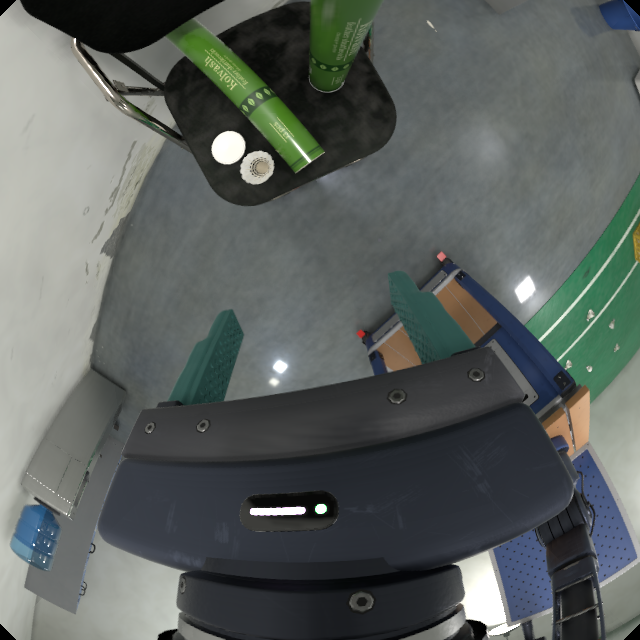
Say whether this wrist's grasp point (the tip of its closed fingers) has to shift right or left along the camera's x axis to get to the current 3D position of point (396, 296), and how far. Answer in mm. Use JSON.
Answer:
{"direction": "right", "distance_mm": 44}

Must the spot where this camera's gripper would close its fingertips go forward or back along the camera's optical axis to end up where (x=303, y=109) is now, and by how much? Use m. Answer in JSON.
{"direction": "forward", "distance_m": 0.253}

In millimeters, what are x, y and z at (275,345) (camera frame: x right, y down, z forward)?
(-217, 125, 1284)

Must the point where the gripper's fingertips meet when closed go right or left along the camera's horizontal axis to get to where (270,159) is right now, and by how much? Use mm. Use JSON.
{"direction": "left", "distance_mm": 81}

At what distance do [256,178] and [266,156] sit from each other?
0.152 ft

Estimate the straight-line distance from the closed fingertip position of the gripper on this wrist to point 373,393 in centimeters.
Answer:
9.7

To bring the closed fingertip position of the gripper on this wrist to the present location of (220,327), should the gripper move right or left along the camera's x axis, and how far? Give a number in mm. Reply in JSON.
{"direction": "left", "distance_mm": 48}

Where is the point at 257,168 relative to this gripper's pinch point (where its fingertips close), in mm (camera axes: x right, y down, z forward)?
(-116, -284, 295)

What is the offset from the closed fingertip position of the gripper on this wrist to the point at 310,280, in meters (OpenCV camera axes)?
(-0.035, -0.157, 0.956)

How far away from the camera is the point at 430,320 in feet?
0.32

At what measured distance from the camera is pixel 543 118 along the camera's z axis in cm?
66.5

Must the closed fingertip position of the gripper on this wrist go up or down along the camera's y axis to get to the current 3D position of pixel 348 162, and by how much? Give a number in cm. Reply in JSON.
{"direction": "up", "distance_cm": 31.2}

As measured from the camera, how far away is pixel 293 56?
33.7 centimetres

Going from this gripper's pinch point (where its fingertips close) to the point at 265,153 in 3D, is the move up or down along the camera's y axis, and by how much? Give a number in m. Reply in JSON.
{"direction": "up", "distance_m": 0.279}

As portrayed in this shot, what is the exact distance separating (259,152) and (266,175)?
4.8 cm

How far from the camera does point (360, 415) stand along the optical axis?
5.6cm

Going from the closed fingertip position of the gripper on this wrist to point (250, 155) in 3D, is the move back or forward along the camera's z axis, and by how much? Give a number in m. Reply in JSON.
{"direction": "forward", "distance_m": 0.239}

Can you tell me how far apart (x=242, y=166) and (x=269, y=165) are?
54 mm

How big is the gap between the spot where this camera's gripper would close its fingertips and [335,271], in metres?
0.96

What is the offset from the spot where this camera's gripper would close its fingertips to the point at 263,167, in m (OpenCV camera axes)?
(-0.104, -0.285, 0.295)
